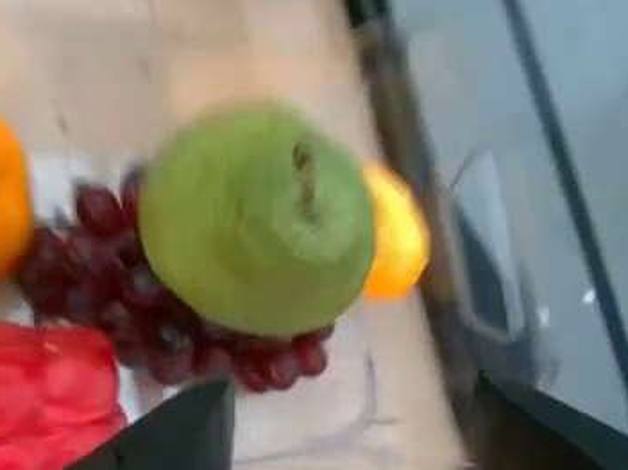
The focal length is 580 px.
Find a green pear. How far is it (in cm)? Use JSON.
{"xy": [254, 220], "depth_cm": 15.5}
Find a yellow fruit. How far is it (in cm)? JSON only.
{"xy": [396, 235], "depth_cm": 22.9}
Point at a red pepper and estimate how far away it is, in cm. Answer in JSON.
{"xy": [6, 408], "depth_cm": 15.5}
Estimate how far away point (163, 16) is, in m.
0.298
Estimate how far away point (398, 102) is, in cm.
32.2
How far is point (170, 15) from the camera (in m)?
0.299
